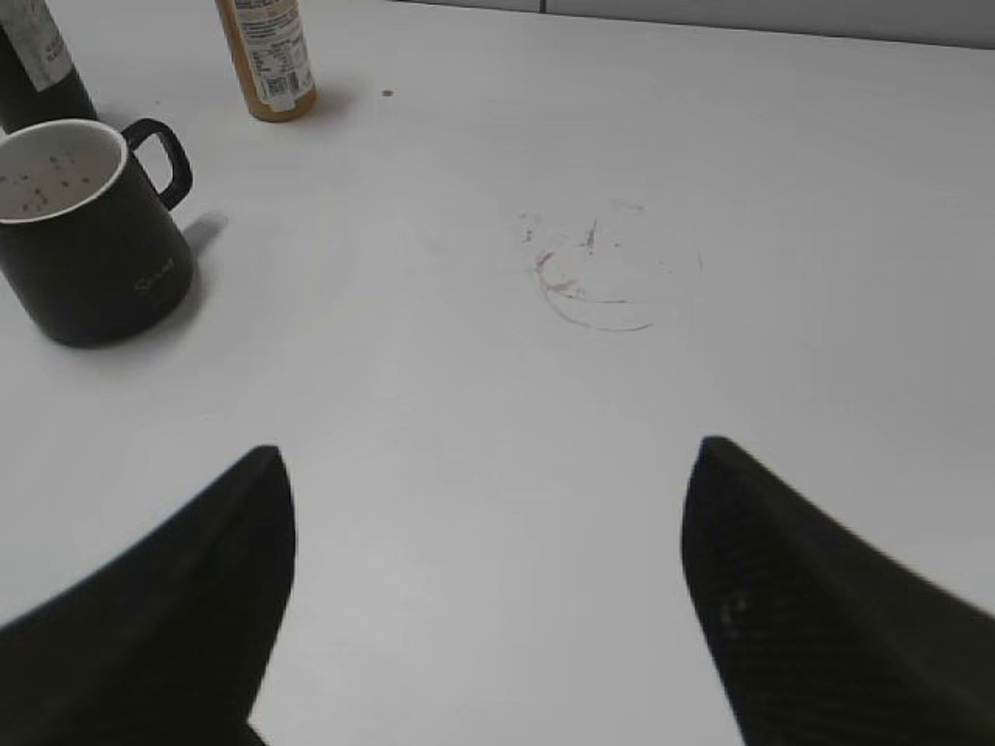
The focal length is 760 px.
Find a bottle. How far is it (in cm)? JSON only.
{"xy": [265, 30], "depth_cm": 49.4}
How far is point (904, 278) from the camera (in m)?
0.435
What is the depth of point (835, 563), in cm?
8.4
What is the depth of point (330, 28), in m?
0.626
